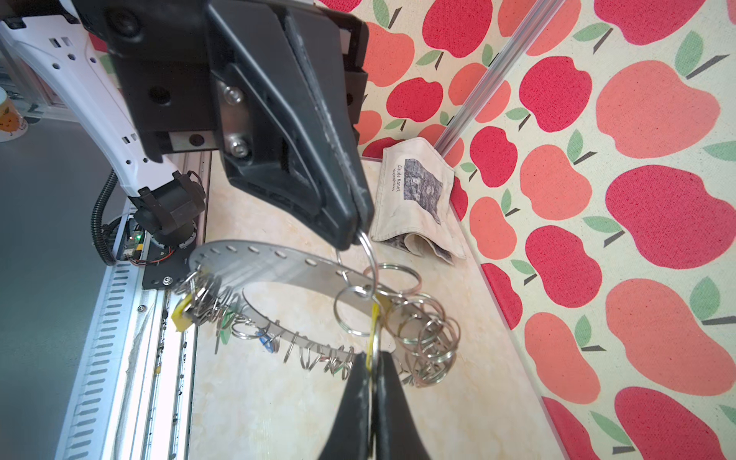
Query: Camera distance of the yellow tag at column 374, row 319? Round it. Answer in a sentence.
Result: Its depth is about 10 centimeters.
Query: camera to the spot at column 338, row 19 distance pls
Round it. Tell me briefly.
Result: 12 centimeters, roughly.
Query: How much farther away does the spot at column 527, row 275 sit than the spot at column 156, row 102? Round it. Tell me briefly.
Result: Approximately 59 centimeters.
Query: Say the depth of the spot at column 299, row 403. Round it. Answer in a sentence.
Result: It's 43 centimeters away.
